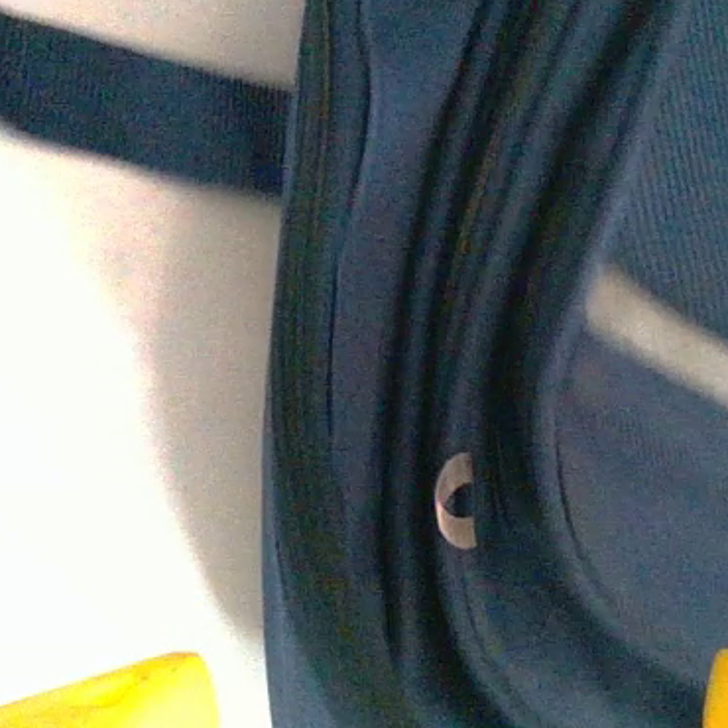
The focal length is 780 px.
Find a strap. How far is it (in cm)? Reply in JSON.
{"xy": [77, 91], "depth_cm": 15.6}
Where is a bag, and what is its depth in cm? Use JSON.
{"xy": [675, 337], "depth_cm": 18.0}
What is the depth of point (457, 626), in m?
0.157
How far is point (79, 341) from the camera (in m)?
0.163
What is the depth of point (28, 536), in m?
0.163
